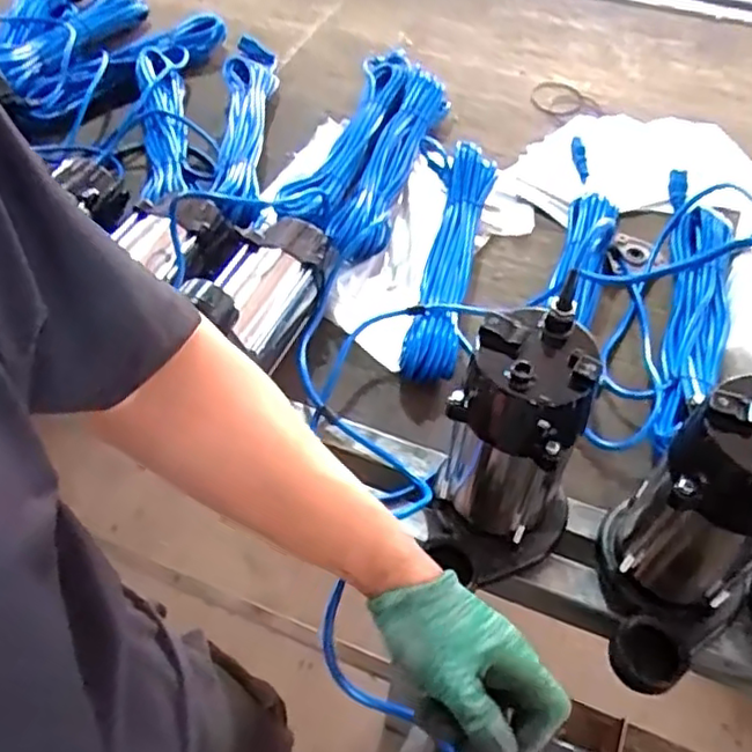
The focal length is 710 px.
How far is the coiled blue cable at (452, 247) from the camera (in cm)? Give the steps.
Edges: (480, 148), (422, 383)
Actual size ≈ 28.3 cm
Size in pixels = √((480 − 422)² + (383 − 148)²) = 242 px
Depth = focal length × actual size / size in pixels = 710 × 28.3 / 242 = 83.0 cm
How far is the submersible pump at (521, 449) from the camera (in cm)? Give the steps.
Edges: (571, 270), (499, 580)
Actual size ≈ 24.9 cm
Size in pixels = √((571 − 499)² + (580 − 270)²) = 318 px
Depth = focal length × actual size / size in pixels = 710 × 24.9 / 318 = 55.6 cm
